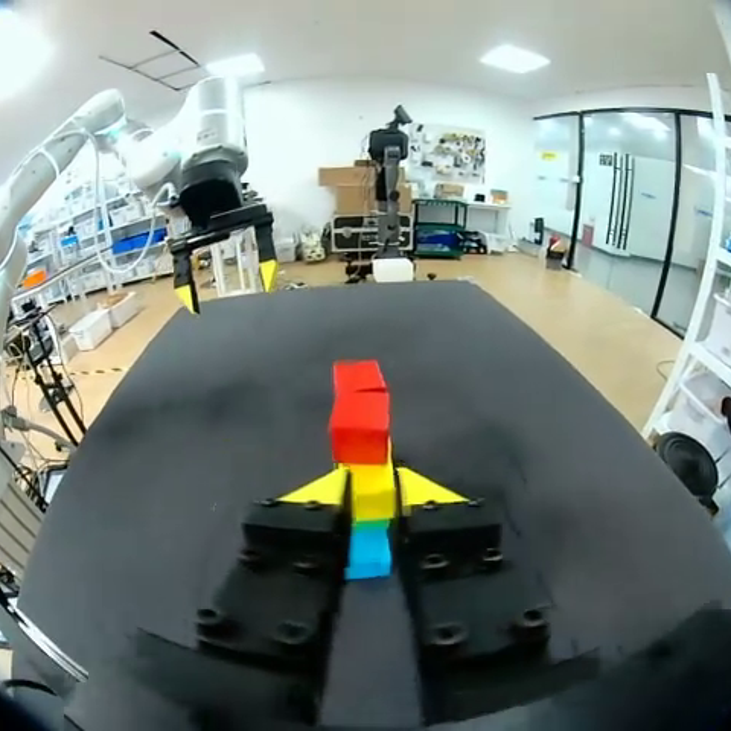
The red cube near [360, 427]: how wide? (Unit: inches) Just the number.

1.2

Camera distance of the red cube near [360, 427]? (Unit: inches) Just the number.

6.2

